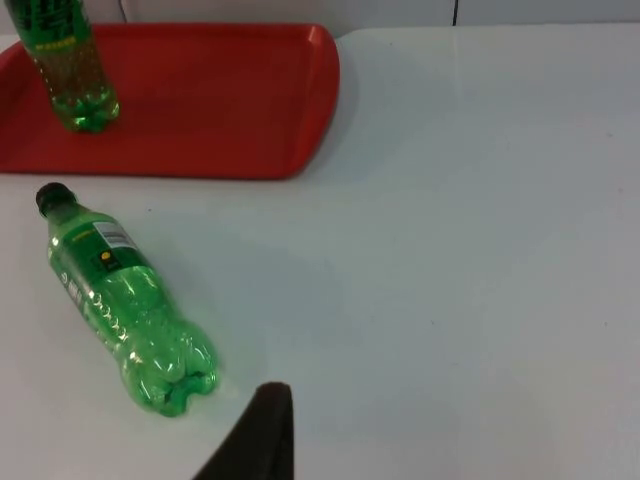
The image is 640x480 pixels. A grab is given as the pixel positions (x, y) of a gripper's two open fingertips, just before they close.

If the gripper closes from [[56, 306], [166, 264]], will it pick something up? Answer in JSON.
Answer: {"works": true}

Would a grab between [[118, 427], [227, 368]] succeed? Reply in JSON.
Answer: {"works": false, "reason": "slips"}

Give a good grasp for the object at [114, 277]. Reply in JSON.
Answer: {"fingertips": [[58, 308], [156, 253]]}

